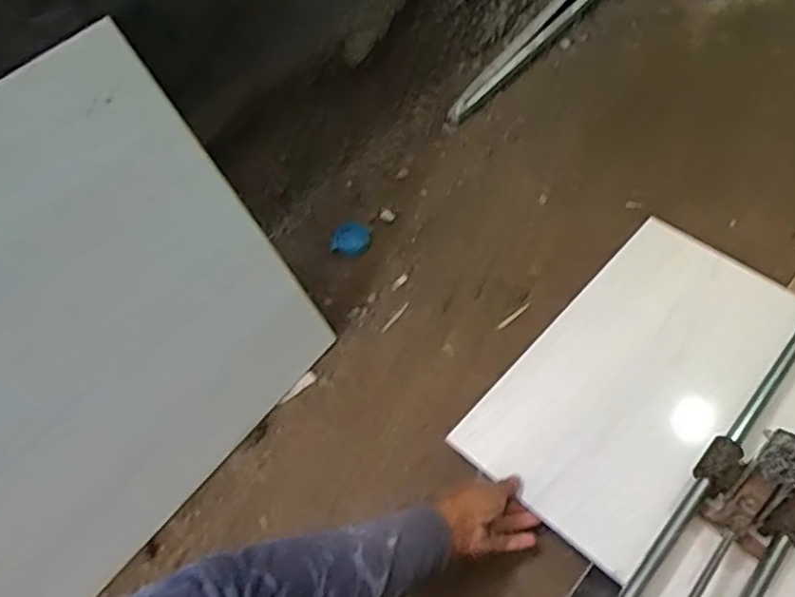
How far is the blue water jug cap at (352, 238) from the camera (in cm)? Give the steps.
Opposite edges: (329, 239), (371, 239)
Actual size ≈ 6.9 cm
Apparent size = 371 − 329 = 42 px
Focal length ≈ 640 px
Distance from the camera = focal length × actual size ÷ apparent size = 640 × 6.9 ÷ 42 = 105.1 cm
